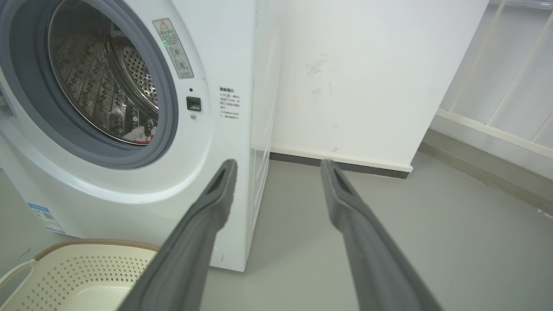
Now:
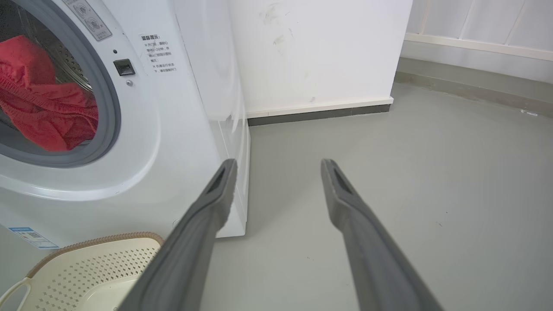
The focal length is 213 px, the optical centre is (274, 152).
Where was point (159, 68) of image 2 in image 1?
[224, 114]
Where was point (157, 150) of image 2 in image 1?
[195, 176]
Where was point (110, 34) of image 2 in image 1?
[192, 76]
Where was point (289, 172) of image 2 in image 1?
[299, 216]
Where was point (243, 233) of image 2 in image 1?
[242, 269]
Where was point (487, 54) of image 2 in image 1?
[511, 145]
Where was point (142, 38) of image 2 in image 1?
[220, 88]
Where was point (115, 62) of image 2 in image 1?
[187, 97]
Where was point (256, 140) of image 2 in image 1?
[274, 174]
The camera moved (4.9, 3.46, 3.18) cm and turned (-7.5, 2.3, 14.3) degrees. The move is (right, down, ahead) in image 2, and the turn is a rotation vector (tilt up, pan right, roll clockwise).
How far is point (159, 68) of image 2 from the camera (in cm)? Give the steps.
In image 1: (224, 114)
Lens distortion: small
Without the rotation = (224, 114) rotated by (7.5, -2.3, -14.3) degrees = (202, 99)
Shift in x = 202 - 159 = 43 px
Pixels from centre = 202 - 274 = -72 px
Depth = (focal length * move right - pixels from centre * move ahead) / shift = (213 * 4.9 - (-72) * 3.18) / 43 = (1043.7 - (-228.96)) / 43 = 1272.66 / 43 = 29.6 cm
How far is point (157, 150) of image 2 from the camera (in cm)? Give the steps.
In image 1: (195, 176)
Lens distortion: small
Without the rotation = (195, 176) rotated by (7.5, -2.3, -14.3) degrees = (191, 168)
Shift in x = 191 - 157 = 34 px
Pixels from centre = 191 - 274 = -83 px
Depth = (focal length * move right - pixels from centre * move ahead) / shift = (213 * 4.9 - (-83) * 3.18) / 34 = (1043.7 - (-263.94)) / 34 = 1307.64 / 34 = 38.5 cm
